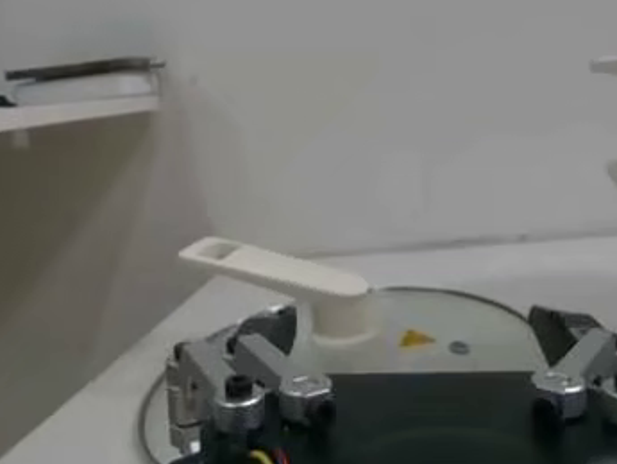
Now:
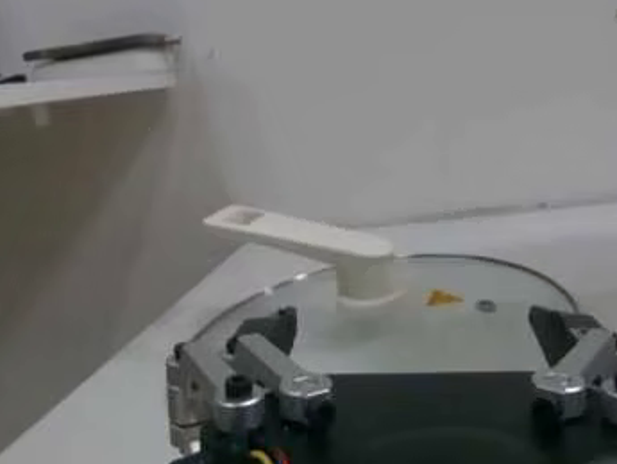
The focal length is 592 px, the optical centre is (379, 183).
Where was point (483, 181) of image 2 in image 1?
[465, 212]
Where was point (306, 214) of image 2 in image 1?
[287, 240]
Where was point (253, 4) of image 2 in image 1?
[239, 30]
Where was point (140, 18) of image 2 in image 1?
[125, 40]
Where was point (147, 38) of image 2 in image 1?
[132, 61]
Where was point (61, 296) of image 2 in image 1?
[36, 317]
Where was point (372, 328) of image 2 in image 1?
[346, 366]
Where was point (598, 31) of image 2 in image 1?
[581, 66]
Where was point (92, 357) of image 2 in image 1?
[65, 379]
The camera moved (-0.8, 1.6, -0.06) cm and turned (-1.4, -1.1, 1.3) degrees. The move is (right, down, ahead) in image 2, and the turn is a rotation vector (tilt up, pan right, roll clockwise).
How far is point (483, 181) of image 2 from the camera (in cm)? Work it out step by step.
Same point in image 1: (465, 212)
Lens distortion: small
Without the rotation = (465, 212) rotated by (1.4, 1.1, -1.3) degrees = (477, 195)
Disparity in y = 195 - 181 = 14 px
Pixels from centre = 195 - 183 = 12 px
Depth = (focal length * move down - pixels from centre * move ahead) / disparity = (592 * 1.6 - 12 * (-0.06)) / 14 = (947.2 - (-0.72)) / 14 = 947.92 / 14 = 67.7 cm
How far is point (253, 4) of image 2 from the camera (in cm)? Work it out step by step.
Same point in image 1: (239, 30)
Lens distortion: small
Without the rotation = (239, 30) rotated by (1.4, 1.1, -1.3) degrees = (246, 18)
Disparity in y = 18 - 4 = 14 px
Pixels from centre = 18 - 183 = -165 px
Depth = (focal length * move down - pixels from centre * move ahead) / disparity = (592 * 1.6 - (-165) * (-0.06)) / 14 = (947.2 - 9.9) / 14 = 937.3 / 14 = 67.0 cm
